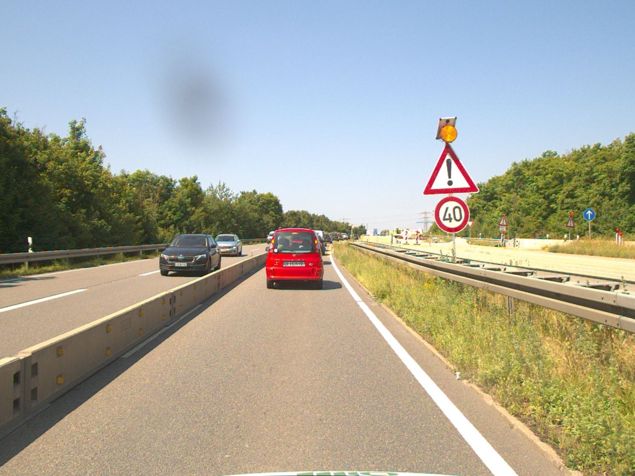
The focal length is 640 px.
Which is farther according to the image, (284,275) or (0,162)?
(0,162)

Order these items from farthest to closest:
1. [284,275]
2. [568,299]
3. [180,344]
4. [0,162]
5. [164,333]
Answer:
[0,162] > [284,275] > [164,333] > [180,344] > [568,299]

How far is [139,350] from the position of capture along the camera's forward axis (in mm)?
8480

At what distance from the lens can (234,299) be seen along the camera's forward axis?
15077 mm

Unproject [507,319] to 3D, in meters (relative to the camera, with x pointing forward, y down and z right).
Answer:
(8.60, 1.04, 2.53)

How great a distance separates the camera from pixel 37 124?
32.2 metres

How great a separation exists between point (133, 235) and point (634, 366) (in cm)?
4232

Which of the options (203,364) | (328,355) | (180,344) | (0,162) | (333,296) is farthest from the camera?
(0,162)

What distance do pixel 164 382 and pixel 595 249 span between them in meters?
31.6

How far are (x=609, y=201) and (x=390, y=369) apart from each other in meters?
56.1

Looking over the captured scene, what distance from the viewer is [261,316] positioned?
12075 millimetres

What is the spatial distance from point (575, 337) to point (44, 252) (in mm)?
27565

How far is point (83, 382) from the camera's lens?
6629 millimetres

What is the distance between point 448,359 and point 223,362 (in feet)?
8.90

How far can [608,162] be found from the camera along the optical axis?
62069mm

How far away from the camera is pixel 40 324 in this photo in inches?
423

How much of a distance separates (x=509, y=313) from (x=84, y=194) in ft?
107

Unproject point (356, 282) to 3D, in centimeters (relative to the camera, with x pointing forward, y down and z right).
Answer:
(2055, 135, 125)

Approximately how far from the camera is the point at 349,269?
25924 mm

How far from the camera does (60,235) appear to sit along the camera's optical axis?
33.6m

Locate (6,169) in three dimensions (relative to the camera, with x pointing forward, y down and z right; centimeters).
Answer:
(2944, -299, -1433)

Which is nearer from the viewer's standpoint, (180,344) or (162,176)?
(180,344)

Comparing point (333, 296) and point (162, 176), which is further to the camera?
point (162, 176)
